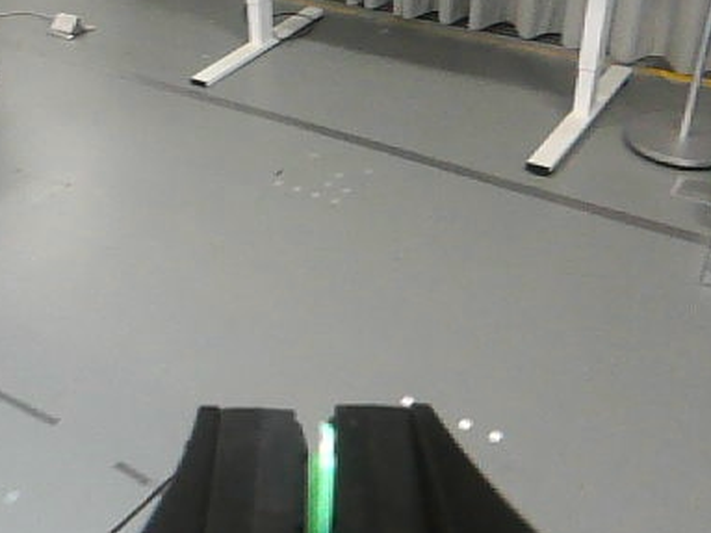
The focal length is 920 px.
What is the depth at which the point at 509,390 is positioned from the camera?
1.610 metres

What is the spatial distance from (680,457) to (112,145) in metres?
1.531

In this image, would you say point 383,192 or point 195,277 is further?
point 383,192

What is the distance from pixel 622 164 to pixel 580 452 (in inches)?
38.15

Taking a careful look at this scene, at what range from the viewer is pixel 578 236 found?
78.79 inches

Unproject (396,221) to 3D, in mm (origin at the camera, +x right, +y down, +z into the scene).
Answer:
(92, -99, 2040)

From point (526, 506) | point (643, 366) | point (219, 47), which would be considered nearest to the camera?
point (526, 506)

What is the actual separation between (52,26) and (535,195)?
175.2cm

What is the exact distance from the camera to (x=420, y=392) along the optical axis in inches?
62.33

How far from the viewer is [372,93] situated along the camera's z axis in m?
2.567

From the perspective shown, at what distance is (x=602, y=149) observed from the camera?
2306 millimetres

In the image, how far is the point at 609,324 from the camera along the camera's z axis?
5.781 feet

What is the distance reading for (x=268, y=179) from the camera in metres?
2.185

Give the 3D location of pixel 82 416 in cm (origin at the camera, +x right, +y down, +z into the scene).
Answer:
(-46.1, 25.5, 154.5)

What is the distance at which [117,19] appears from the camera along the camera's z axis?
304.1 centimetres

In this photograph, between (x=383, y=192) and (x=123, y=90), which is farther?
(x=123, y=90)

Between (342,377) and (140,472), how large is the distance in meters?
0.387

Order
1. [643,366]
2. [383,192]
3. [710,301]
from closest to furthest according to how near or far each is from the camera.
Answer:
[643,366] → [710,301] → [383,192]

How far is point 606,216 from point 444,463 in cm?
204.8

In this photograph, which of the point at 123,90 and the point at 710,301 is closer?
the point at 710,301

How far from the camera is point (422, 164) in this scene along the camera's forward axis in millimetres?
2245

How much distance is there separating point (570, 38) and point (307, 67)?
0.792 m

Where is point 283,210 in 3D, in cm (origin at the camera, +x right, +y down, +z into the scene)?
(-16.4, -12.7, 207.2)
